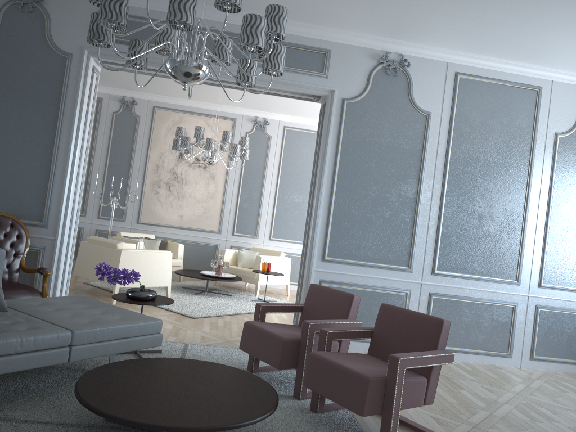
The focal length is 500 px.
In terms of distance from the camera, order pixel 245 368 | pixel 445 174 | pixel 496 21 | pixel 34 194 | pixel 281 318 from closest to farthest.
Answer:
pixel 245 368
pixel 496 21
pixel 34 194
pixel 445 174
pixel 281 318

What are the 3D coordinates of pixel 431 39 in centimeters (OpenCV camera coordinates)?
(122, -143, 425)

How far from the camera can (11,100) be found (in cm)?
403

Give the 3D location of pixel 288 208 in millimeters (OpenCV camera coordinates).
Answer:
(4, 27, 7969)

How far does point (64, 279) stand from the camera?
4210 millimetres

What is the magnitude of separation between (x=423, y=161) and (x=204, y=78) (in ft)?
8.28

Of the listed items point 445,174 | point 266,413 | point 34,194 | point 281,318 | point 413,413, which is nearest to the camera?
point 266,413

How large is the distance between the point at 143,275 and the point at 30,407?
2.99 meters

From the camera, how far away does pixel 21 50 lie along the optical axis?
13.3 feet

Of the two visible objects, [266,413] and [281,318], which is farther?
[281,318]

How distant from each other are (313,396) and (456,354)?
2201 millimetres

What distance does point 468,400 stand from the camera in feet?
11.0

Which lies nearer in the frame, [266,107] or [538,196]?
[538,196]

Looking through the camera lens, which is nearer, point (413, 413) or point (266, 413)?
point (266, 413)

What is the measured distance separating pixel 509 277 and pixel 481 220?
1.91 feet

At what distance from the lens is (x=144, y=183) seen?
303 inches

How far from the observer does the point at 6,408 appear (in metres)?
2.30

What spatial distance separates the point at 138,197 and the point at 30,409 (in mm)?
5595

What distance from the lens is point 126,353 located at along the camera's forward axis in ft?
11.0

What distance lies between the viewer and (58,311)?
2.79 metres

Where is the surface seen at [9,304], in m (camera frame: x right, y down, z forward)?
(-1.57, 0.55, 2.81)

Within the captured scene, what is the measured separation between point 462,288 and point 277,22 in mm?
3093

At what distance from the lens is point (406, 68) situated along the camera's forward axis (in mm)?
4453
